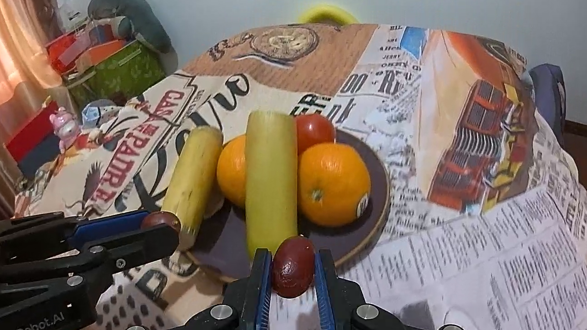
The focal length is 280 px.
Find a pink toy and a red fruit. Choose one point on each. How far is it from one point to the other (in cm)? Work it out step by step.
Pink toy: pixel (66, 128), depth ≈ 71.3 cm
Red fruit: pixel (294, 257), depth ≈ 11.6 cm
Difference across the image ≈ 79.1 cm
Depth difference = 71.3 - 11.6 = 59.7 cm
Distance = √(difference across the image² + depth difference²) = √(79.1² + 59.7²) = 99.1 cm
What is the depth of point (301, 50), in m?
0.470
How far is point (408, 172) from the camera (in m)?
0.250
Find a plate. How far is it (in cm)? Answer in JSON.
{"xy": [220, 245], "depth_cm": 22.7}
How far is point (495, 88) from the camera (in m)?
0.310
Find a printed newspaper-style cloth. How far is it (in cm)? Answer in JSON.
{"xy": [493, 243], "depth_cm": 18.0}
